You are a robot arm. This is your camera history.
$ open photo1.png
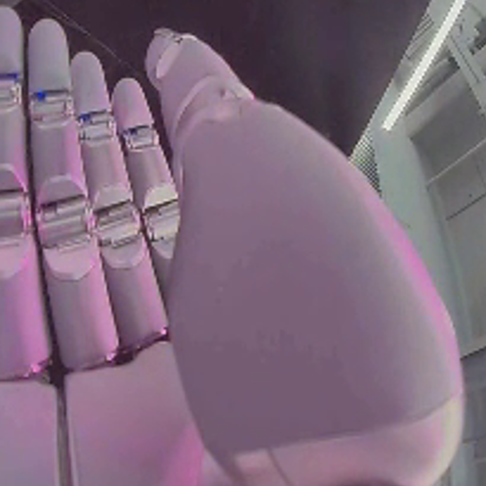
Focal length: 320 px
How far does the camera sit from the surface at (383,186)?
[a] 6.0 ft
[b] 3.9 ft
[a] 6.0 ft

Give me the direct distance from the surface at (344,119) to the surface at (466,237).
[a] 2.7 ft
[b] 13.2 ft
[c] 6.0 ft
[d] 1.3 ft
[c] 6.0 ft

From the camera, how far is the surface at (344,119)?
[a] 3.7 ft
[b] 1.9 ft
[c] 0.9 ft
[a] 3.7 ft

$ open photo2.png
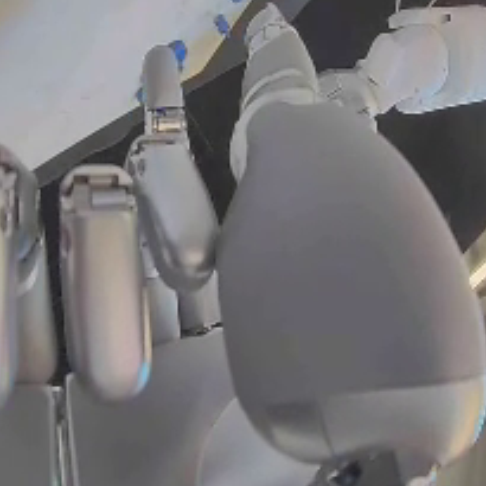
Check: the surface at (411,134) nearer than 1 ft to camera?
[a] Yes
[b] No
[b] No

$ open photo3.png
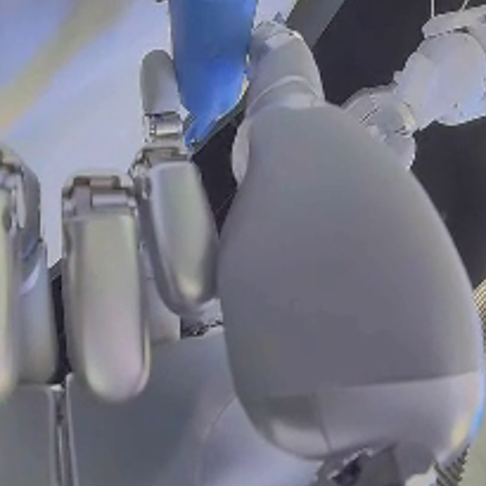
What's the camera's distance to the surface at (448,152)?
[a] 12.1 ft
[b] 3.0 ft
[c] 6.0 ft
[b] 3.0 ft

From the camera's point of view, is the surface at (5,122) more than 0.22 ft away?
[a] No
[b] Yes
[b] Yes

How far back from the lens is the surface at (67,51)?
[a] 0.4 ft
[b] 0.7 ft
[a] 0.4 ft

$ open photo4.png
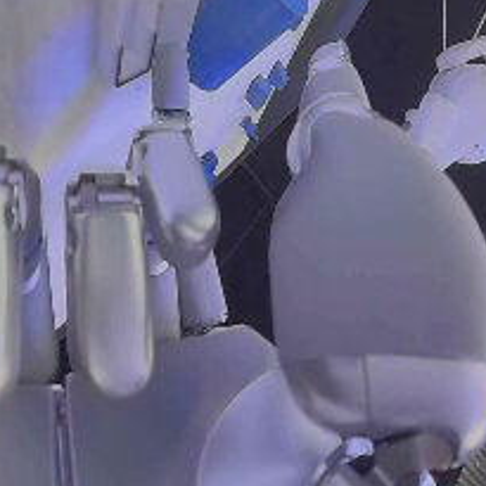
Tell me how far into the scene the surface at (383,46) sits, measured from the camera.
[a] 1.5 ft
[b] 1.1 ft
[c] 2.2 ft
[c] 2.2 ft

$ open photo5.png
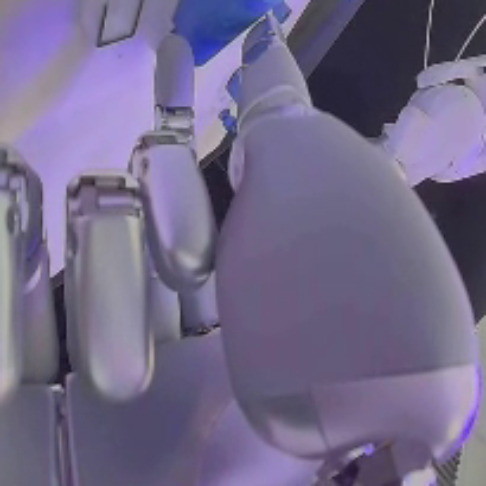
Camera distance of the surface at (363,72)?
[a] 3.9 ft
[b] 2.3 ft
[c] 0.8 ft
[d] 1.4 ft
[b] 2.3 ft

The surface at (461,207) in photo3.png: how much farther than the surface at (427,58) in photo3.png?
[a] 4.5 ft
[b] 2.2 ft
[b] 2.2 ft

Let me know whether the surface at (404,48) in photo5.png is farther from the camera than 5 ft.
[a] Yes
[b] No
[b] No

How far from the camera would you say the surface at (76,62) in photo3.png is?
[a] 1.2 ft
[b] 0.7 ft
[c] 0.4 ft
[c] 0.4 ft

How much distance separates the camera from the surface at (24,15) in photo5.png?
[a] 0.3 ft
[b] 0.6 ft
[a] 0.3 ft

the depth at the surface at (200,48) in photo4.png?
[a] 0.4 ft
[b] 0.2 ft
[a] 0.4 ft

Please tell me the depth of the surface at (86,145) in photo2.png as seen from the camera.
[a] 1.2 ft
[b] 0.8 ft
[a] 1.2 ft

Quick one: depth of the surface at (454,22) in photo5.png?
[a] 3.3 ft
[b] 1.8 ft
[b] 1.8 ft

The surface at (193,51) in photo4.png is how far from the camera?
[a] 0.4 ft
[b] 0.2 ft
[a] 0.4 ft

